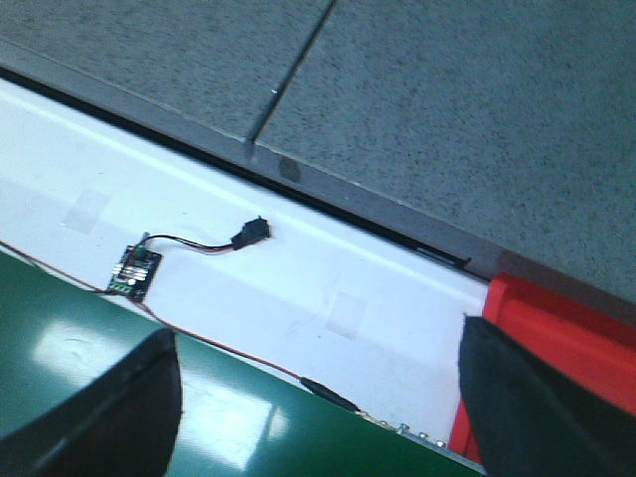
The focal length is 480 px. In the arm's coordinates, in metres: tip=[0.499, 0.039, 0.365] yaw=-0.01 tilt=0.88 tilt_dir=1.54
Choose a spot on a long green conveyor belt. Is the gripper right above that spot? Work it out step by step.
Long green conveyor belt: at (248, 422)
Where the gripper would land: (319, 459)
Offset right in the image ≈ -0.051 m
Offset up in the image ≈ 0.025 m
Image right, in the arm's axes = (cos(yaw), sin(yaw)) = (cos(-0.01), sin(-0.01)) = (1.000, -0.010)
Image up, in the arm's axes = (-sin(yaw), cos(yaw)) = (0.010, 1.000)
Move = offset right × image right + offset up × image up = -0.051 × (1.000, -0.010) + 0.025 × (0.010, 1.000) = (-0.051, 0.026) m
Target = tip + move = (0.499, 0.039) + (-0.051, 0.026) = (0.448, 0.065) m
Distance to move = √((-0.051)² + 0.026²) = 0.057 m
Lined up (within 0.02 m)? 0.057 ≥ 0.02, so no
